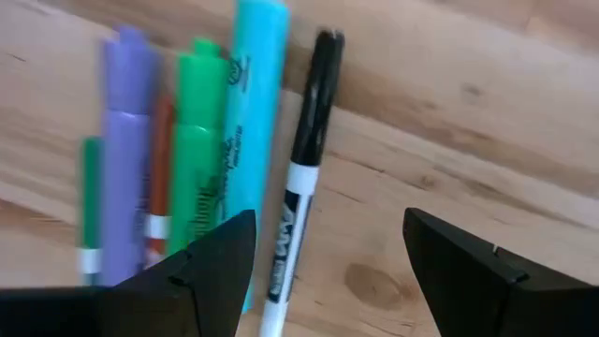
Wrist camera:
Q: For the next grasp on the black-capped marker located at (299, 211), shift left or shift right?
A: left
